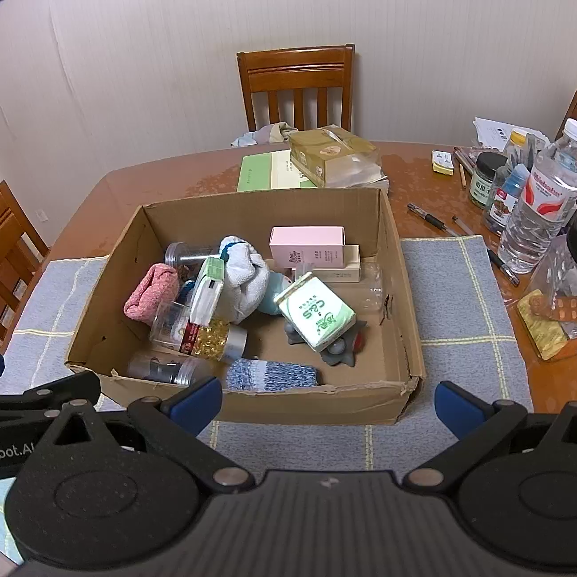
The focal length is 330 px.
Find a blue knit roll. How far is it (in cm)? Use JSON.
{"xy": [274, 377], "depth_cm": 28.2}
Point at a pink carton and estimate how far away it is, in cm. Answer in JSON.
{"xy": [308, 247], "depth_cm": 34.5}
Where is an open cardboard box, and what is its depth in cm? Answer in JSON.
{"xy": [297, 406], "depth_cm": 22.2}
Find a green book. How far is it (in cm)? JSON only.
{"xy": [263, 171], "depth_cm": 51.9}
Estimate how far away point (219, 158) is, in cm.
60.6
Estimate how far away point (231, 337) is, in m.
0.304
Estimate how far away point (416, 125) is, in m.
1.095
